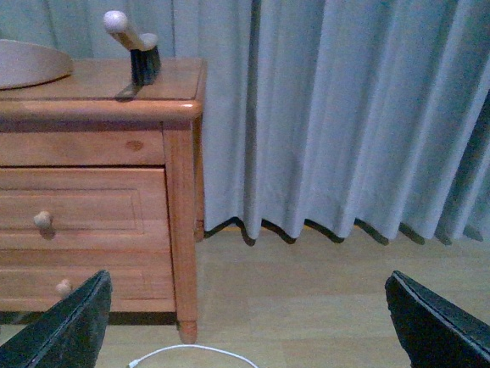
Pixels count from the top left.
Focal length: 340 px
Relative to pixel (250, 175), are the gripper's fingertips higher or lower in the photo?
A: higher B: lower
B
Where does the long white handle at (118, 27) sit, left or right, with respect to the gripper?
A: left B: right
A
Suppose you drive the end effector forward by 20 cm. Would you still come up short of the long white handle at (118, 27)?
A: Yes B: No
A
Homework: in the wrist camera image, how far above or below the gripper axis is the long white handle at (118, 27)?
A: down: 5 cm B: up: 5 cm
B
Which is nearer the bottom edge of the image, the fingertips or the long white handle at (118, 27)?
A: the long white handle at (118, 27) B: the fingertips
B
